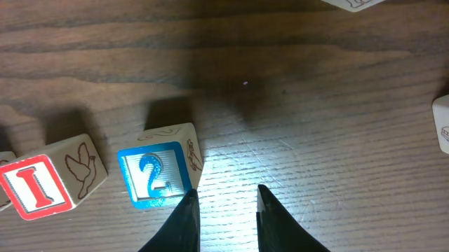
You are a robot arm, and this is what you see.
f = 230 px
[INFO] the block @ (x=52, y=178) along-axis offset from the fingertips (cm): 1.1
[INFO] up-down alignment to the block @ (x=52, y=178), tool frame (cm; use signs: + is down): -0.6
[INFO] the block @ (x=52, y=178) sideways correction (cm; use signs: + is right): -7.7
